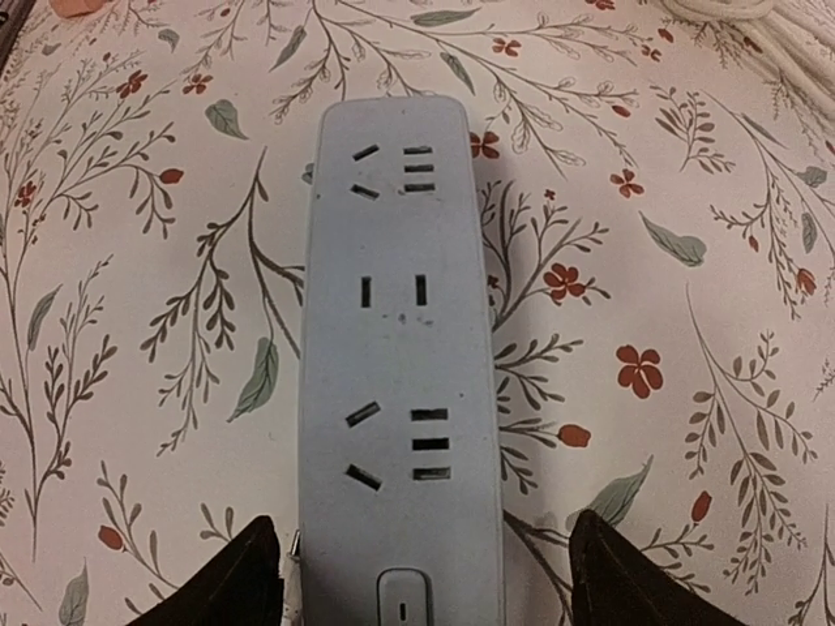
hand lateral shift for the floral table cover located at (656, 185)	3.4 inches right
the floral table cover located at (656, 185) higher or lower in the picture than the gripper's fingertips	higher
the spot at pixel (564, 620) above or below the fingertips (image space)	below
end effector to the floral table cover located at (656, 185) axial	3.5 inches
